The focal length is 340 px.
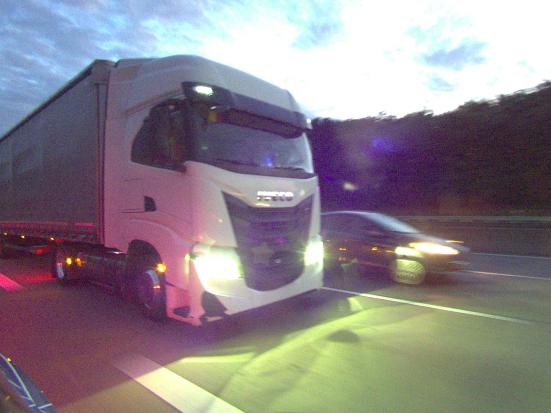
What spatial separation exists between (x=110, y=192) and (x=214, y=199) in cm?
175

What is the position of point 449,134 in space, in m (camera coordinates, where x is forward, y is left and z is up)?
(36.53, -18.97, 7.64)

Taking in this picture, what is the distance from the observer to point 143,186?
18.3ft

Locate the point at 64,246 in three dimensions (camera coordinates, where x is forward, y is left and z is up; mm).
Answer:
(7880, 4697, -874)

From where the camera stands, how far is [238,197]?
22.7 ft

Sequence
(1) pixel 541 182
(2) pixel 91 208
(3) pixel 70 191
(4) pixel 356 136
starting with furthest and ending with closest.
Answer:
1. (4) pixel 356 136
2. (1) pixel 541 182
3. (3) pixel 70 191
4. (2) pixel 91 208

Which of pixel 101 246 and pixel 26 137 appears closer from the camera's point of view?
pixel 101 246

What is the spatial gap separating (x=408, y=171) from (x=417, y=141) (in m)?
3.32

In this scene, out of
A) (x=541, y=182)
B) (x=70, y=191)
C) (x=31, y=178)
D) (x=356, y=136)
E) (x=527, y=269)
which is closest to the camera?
(x=70, y=191)

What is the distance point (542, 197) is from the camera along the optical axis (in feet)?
101

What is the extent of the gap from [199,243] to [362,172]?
37.2 m

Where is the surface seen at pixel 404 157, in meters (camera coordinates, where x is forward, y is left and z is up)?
(38.37, -14.59, 5.46)

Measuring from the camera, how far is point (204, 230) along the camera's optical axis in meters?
6.31

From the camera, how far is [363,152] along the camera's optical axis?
1676 inches

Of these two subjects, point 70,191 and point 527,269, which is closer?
point 70,191

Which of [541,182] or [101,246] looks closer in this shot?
[101,246]

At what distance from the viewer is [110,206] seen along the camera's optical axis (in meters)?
5.57

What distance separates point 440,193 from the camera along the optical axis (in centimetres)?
3646

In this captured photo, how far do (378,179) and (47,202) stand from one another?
38.8 meters

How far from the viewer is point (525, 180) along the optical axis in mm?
30985

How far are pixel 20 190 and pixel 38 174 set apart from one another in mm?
1724

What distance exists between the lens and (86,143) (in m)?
6.07

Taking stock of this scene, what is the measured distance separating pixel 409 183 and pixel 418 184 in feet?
3.68
